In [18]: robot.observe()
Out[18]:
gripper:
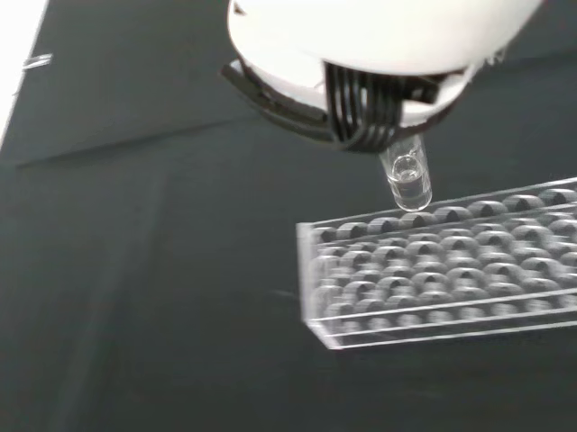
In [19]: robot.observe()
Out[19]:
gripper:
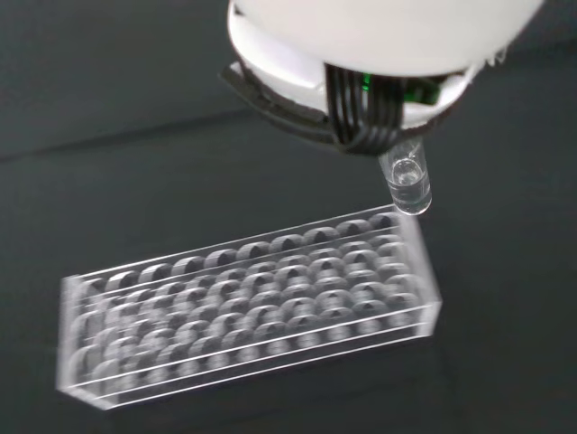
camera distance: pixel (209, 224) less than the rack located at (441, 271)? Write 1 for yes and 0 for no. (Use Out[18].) 0
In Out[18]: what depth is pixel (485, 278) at 44.0 centimetres
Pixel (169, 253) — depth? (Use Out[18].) 55.8 centimetres
